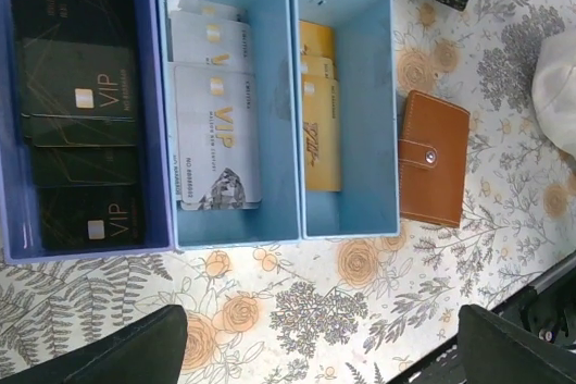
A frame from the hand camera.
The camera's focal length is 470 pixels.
Direction check: does moving the gold card @ (320, 87) to the card holder @ (435, 131) mean going left or right in the image? Format: JSON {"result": "right"}
Picture the gripper moving 50 cm forward the way it points: would its fingertips end up short of the gold card @ (320, 87)? Format: JSON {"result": false}
